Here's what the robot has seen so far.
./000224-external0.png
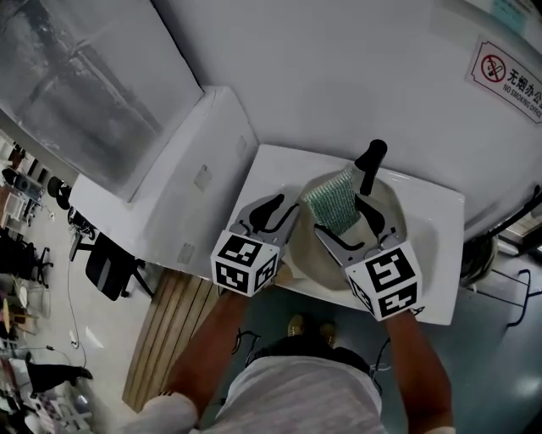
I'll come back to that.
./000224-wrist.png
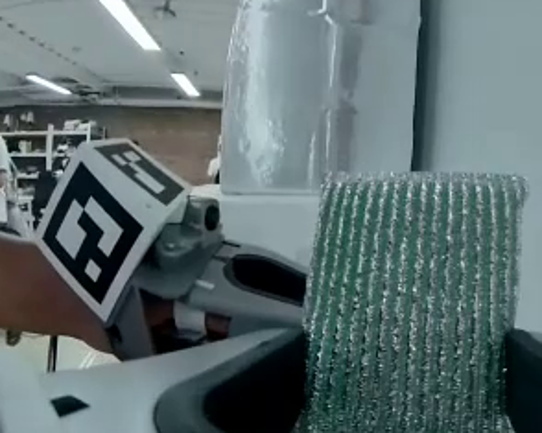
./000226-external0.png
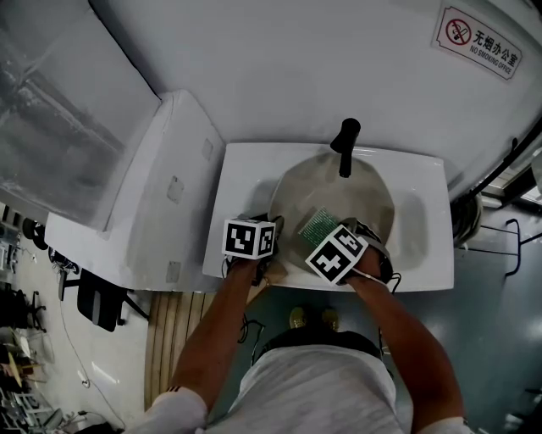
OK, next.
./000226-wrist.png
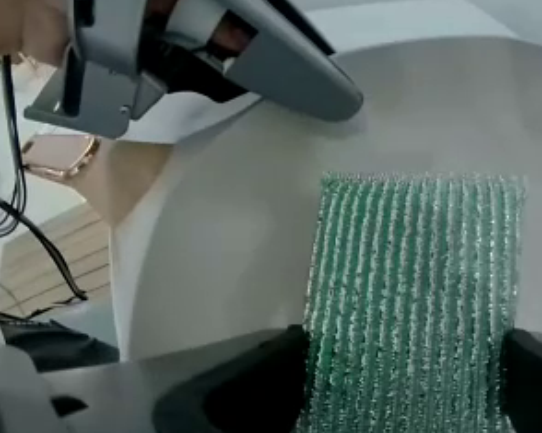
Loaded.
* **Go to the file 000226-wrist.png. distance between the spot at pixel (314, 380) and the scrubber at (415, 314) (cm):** 4
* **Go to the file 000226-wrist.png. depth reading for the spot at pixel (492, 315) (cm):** 6
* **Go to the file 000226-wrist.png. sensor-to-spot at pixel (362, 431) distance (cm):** 7
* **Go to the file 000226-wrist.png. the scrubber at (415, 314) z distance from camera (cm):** 7
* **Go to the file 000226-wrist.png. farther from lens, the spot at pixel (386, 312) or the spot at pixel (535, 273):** spot at pixel (535, 273)
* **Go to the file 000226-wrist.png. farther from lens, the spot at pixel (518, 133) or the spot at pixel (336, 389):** spot at pixel (518, 133)
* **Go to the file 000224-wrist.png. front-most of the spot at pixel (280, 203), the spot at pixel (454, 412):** spot at pixel (454, 412)
